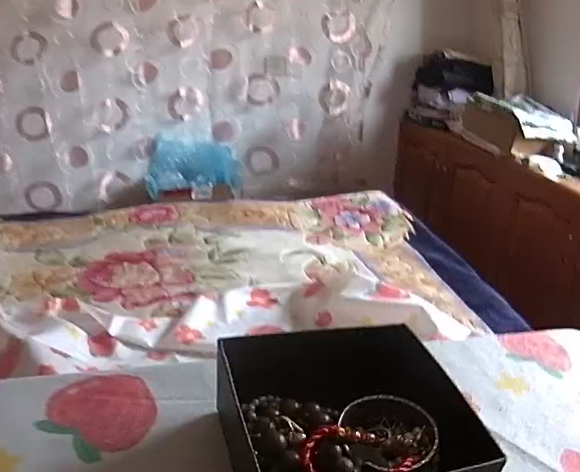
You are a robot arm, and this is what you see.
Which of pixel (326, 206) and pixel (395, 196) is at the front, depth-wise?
Pixel (326, 206)

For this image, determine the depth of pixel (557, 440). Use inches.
12.0 in

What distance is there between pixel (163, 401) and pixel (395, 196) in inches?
86.2 in

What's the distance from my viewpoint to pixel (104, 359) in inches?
29.4 in

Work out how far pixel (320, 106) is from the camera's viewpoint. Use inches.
83.3 in

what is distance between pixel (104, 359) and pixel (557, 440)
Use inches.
26.4 in

